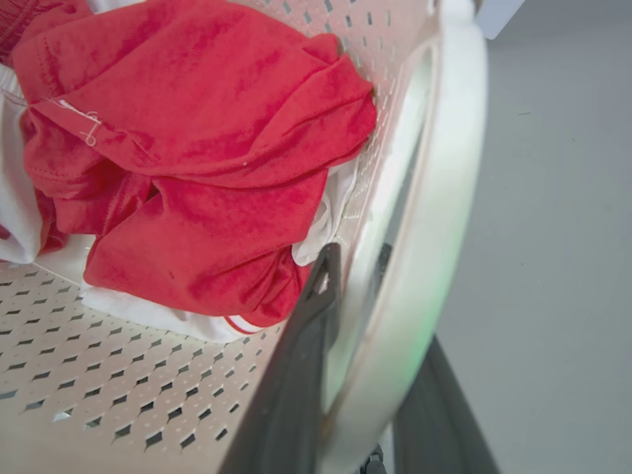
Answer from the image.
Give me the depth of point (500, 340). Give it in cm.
38.5 centimeters
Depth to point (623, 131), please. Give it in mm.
375 millimeters
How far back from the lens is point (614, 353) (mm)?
365 millimeters
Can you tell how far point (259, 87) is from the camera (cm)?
20.7 centimeters
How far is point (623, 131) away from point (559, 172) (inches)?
4.1 inches
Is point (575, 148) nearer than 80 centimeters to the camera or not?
Yes
